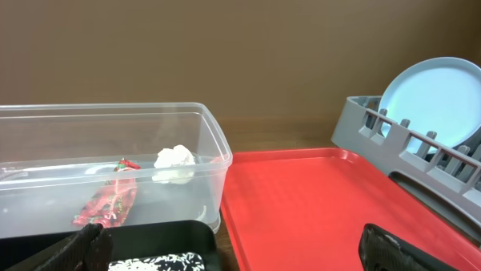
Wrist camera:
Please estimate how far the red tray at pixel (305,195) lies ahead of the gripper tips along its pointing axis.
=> approx. 10.1 in
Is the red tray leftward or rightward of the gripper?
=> right
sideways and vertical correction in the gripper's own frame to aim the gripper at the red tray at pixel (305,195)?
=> right 4.2 in, down 6.8 in
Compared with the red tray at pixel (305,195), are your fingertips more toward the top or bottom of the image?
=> bottom
